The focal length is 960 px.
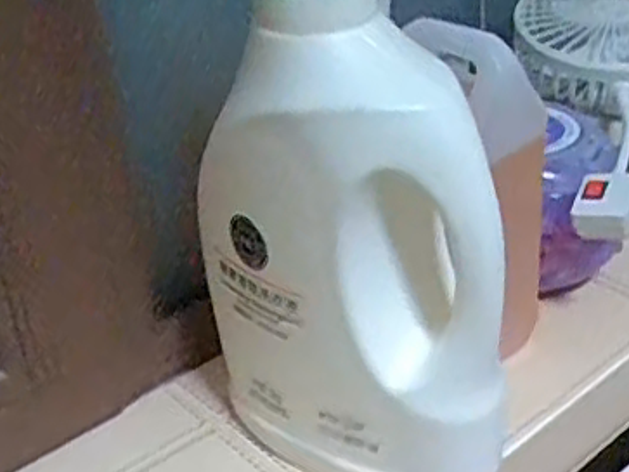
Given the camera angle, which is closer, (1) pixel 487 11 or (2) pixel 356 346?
(2) pixel 356 346

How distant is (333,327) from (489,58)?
0.194 meters

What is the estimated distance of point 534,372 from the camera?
707 millimetres

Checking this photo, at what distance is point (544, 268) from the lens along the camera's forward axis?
0.682 m

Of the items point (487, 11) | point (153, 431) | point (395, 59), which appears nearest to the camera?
point (395, 59)

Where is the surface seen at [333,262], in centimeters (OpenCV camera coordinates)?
(1.0, 1.4, 48.8)

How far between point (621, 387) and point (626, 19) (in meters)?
0.304

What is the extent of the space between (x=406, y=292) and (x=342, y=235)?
4.7 cm

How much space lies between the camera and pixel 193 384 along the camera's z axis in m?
0.661

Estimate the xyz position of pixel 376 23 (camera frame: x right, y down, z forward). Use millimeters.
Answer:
(31, -105, 476)

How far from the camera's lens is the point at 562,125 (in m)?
0.706

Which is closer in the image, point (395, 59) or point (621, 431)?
point (395, 59)

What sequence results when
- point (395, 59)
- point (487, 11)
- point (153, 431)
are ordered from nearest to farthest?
1. point (395, 59)
2. point (153, 431)
3. point (487, 11)

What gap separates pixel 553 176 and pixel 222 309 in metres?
0.249

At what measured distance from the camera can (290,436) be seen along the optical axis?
574mm

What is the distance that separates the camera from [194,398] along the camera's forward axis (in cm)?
65.2

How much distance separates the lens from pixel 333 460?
557 mm

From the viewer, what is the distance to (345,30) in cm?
47.0

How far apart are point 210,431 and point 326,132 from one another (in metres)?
0.253

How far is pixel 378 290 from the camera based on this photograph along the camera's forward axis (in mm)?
494

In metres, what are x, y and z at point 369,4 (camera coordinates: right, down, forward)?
(0.027, -0.113, 0.471)

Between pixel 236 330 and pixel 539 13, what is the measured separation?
413 millimetres

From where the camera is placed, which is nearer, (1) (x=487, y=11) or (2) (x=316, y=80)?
(2) (x=316, y=80)
